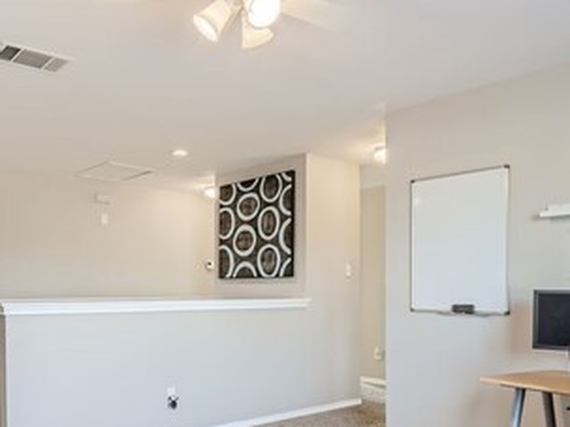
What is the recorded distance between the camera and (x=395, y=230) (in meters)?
4.16

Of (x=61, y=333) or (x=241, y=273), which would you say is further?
(x=241, y=273)

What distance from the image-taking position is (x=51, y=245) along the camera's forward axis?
558 centimetres

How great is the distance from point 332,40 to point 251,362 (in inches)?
104

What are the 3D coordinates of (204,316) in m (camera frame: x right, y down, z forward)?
(-0.63, 0.80, 4.24)

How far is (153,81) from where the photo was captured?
11.1 feet

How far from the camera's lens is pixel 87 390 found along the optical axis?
3405 millimetres

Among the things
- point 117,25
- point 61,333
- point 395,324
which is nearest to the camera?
point 117,25

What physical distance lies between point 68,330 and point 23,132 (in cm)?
173

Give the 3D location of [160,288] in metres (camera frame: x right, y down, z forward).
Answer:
(-1.51, 0.91, 6.62)

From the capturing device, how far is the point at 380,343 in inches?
248

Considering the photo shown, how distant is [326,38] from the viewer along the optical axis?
9.79ft

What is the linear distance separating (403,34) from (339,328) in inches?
123

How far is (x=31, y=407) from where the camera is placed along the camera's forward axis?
3.11 metres

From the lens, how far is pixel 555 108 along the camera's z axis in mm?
3583

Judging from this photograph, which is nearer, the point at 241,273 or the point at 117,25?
the point at 117,25

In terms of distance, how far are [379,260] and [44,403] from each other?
160 inches

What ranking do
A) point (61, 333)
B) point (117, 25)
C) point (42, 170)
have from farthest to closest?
1. point (42, 170)
2. point (61, 333)
3. point (117, 25)

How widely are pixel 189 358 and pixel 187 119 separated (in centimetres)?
176

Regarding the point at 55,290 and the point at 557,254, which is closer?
the point at 557,254

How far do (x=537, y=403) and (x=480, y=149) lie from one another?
4.99 feet

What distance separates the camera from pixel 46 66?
3.03 metres

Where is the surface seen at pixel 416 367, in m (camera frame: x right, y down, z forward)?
(0.84, 1.04, 3.94)
